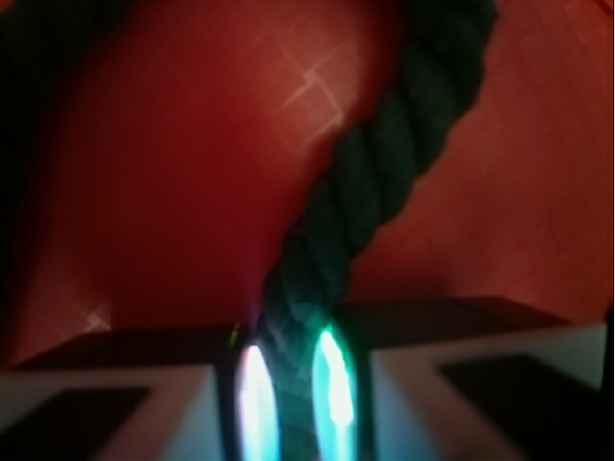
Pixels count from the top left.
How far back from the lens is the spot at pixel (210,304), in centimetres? Around 5.7 centimetres.
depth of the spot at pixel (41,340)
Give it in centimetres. I'd estimate 5.6 centimetres.
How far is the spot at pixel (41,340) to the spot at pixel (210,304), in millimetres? I get 33 millimetres.
